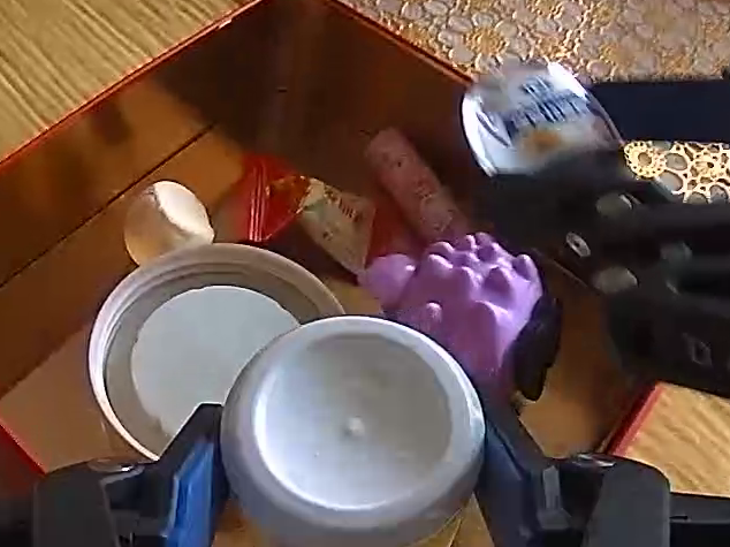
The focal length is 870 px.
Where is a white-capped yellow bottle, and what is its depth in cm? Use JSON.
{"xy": [362, 475], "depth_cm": 13.2}
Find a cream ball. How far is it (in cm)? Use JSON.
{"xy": [168, 218], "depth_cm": 26.5}
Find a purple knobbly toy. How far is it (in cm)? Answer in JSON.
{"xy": [459, 296], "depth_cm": 23.6}
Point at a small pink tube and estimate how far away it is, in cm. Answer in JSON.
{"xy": [413, 175], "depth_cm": 30.5}
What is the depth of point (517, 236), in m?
0.205
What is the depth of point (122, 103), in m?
0.262
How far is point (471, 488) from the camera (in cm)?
13.2
